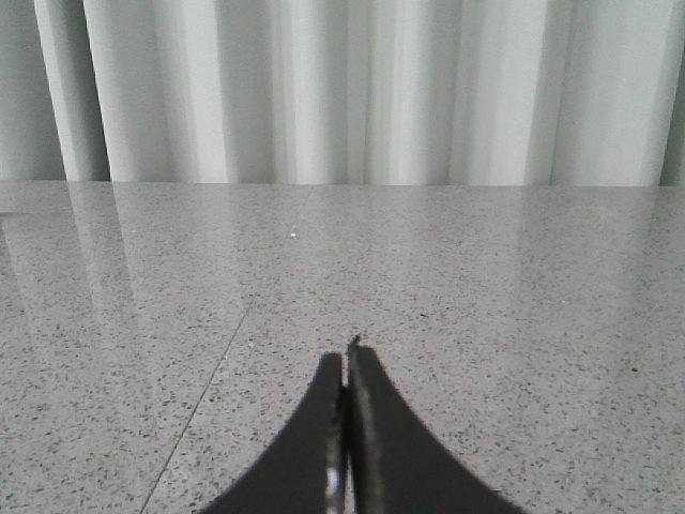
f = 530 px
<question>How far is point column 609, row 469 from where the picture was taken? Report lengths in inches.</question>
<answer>9.1</answer>
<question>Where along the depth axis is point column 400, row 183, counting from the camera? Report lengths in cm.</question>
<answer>70.8</answer>
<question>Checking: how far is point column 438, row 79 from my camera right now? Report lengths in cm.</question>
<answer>65.8</answer>
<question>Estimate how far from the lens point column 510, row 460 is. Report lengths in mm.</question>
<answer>237</answer>
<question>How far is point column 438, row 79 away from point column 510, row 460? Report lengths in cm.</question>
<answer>52.0</answer>
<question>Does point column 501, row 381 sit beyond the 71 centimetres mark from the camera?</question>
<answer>no</answer>
